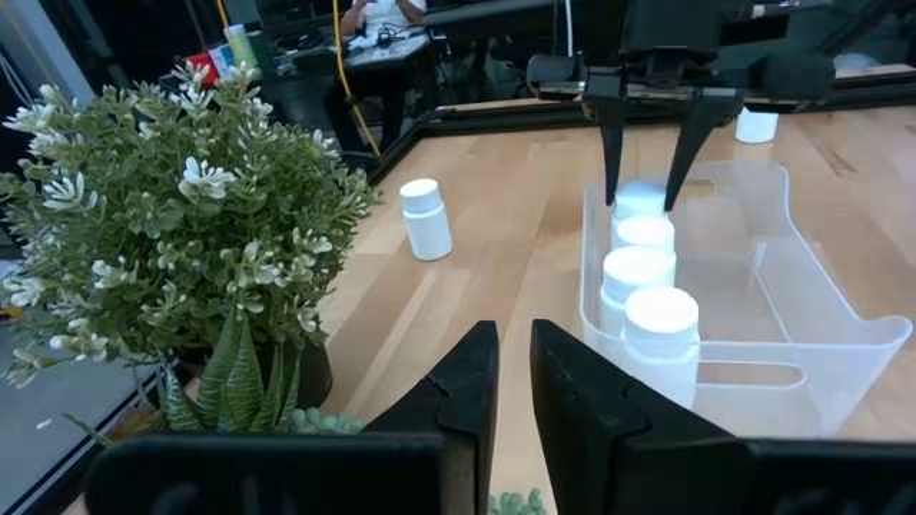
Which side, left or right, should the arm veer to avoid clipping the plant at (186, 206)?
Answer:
right
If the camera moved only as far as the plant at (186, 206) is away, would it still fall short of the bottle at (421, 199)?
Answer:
yes
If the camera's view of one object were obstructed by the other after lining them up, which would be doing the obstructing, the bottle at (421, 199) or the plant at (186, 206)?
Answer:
the plant
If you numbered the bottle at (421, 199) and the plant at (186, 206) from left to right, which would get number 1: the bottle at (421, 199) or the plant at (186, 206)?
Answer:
the plant
